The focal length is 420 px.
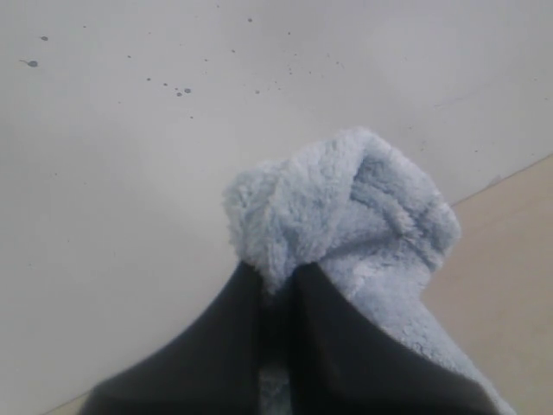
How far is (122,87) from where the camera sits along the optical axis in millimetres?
430

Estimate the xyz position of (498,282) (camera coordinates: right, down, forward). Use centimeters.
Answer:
(24.9, 10.5, 47.8)

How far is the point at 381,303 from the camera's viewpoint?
5.50 inches

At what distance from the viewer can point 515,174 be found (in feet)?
1.931

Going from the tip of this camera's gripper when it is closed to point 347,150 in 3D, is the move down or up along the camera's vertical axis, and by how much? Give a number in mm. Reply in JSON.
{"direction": "up", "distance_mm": 43}

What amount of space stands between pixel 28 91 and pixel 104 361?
0.399m

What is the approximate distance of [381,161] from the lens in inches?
5.21

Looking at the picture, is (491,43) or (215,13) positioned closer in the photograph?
(215,13)

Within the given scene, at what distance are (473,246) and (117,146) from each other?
1.425 feet

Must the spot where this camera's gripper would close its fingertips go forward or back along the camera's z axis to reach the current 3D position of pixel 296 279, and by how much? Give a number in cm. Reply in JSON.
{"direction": "back", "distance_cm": 2.2}

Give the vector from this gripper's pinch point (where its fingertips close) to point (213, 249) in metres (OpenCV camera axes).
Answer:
(-0.081, 0.048, 0.436)

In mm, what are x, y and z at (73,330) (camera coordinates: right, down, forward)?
(-270, 191, 575)

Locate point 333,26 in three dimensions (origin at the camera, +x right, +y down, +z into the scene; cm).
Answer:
(6.1, -16.7, 44.1)

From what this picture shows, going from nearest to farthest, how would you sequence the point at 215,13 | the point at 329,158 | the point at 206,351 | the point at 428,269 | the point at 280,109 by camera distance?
1. the point at 206,351
2. the point at 329,158
3. the point at 428,269
4. the point at 215,13
5. the point at 280,109

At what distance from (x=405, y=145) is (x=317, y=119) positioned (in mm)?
125

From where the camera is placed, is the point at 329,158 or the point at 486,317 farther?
the point at 486,317

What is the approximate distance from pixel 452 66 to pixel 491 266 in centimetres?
23.5

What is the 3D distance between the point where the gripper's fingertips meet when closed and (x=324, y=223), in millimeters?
25

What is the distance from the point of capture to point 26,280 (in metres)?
0.521

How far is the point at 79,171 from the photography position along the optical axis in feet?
1.526

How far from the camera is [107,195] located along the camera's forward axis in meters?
0.486

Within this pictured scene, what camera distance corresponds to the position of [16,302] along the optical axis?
533 mm

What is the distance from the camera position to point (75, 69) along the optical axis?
412mm

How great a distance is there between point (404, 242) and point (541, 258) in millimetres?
423

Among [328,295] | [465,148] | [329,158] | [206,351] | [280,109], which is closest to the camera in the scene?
[206,351]

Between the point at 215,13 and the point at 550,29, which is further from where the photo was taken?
the point at 550,29

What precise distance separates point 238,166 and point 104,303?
0.857 ft
